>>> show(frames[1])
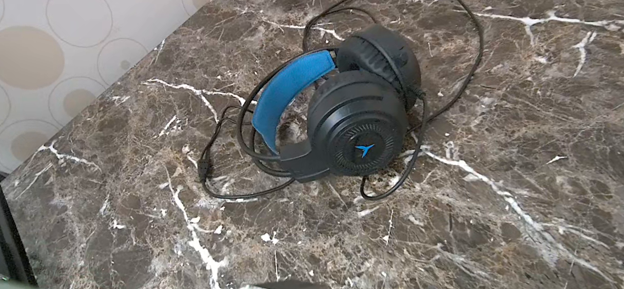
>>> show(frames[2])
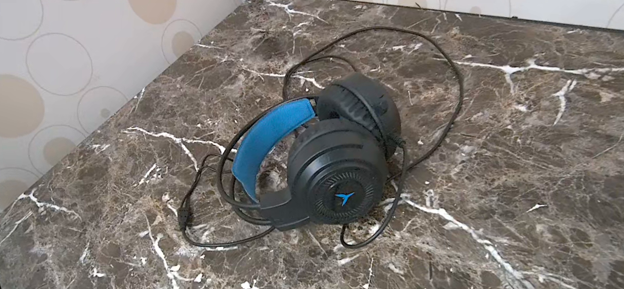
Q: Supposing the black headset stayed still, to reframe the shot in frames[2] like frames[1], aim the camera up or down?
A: down
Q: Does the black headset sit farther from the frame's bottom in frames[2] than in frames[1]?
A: no
